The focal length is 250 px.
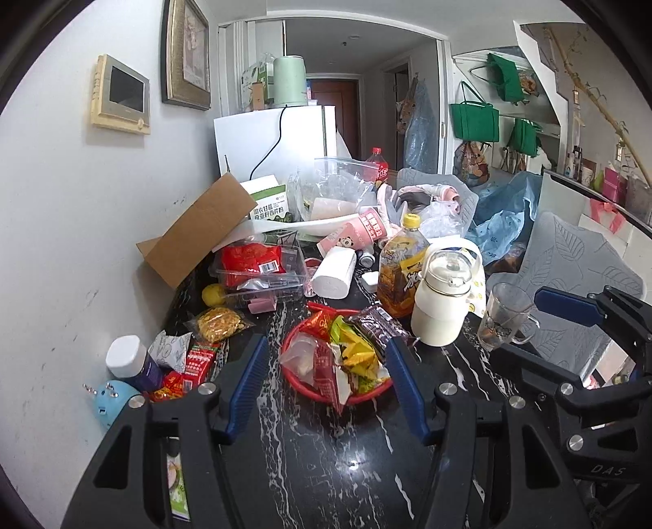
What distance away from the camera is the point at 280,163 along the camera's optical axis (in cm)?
94.8

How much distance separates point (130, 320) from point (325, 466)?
1.381 feet

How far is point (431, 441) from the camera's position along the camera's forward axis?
0.06 m

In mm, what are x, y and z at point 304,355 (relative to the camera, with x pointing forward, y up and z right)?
(316, -105, -27)

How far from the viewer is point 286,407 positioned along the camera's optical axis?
331mm

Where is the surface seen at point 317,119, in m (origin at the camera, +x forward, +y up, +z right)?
(0.889, 0.647, -0.029)

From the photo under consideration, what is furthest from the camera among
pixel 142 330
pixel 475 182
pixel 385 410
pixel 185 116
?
pixel 475 182

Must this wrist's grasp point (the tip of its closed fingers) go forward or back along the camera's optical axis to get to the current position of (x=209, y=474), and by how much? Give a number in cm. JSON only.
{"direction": "back", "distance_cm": 8.9}

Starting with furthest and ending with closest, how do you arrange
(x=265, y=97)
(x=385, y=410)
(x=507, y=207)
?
(x=507, y=207) → (x=265, y=97) → (x=385, y=410)

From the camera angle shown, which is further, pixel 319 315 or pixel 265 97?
pixel 265 97

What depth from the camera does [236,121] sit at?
0.81m

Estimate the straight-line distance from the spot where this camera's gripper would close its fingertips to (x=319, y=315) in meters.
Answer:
0.25

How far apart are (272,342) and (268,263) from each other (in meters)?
0.18

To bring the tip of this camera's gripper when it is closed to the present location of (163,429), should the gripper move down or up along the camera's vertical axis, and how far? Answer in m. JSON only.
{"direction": "down", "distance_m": 0.017}

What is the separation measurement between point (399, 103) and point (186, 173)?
219.8 cm

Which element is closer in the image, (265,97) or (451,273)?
(451,273)

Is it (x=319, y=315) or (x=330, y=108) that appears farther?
(x=330, y=108)

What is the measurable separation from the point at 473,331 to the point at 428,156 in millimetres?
1921

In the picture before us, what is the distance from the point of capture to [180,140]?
646 mm

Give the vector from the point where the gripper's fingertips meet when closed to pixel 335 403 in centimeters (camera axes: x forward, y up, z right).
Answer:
(12.8, -11.1, 1.3)

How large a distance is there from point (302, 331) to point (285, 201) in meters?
0.49

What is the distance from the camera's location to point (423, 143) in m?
1.85

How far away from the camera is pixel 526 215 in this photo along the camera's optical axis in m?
1.25

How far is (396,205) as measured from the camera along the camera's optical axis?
0.75 m

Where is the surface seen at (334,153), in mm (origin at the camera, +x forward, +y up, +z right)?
(1002, 536, 44)

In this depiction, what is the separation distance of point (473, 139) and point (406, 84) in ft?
4.71

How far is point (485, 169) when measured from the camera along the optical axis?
1.65 metres
